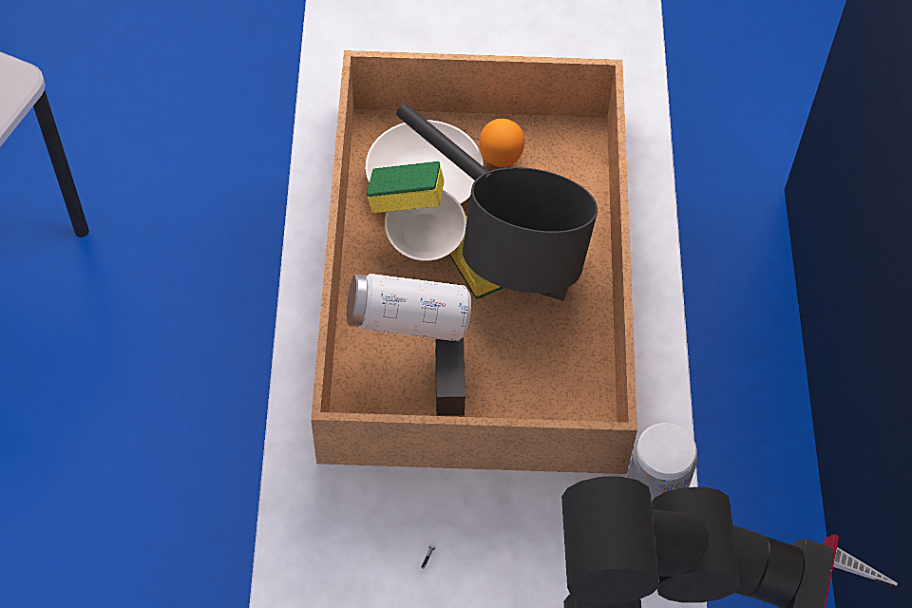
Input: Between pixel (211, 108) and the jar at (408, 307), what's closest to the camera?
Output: The jar at (408, 307).
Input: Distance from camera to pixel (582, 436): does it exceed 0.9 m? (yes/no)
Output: Yes.
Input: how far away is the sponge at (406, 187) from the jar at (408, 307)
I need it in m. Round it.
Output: 0.2 m.
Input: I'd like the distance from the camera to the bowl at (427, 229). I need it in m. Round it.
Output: 2.1 m.
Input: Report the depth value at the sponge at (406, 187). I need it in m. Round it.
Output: 2.1 m.
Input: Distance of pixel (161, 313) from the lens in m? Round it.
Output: 3.0 m.
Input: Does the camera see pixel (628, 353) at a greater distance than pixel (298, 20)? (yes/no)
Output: No.
